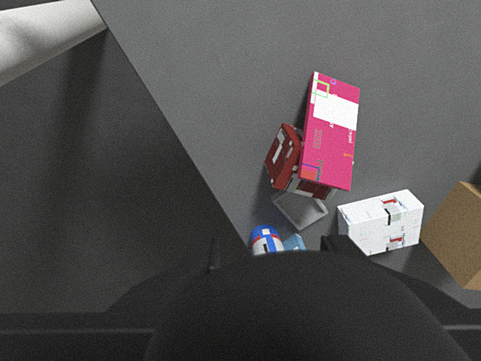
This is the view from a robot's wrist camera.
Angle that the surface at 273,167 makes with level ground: 90 deg
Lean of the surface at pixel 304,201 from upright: 90 deg
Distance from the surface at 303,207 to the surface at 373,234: 0.105 m
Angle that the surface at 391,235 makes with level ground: 0 deg
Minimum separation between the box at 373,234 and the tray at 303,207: 0.017 m
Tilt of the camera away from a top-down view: 34 deg
